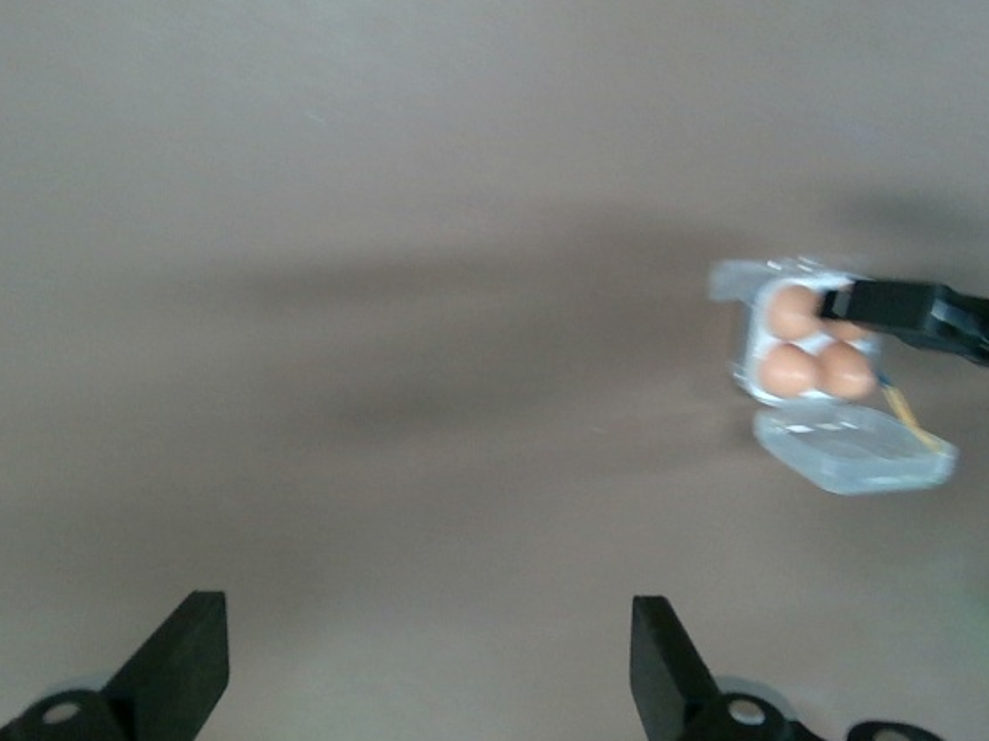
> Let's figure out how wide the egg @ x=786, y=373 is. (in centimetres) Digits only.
4.1
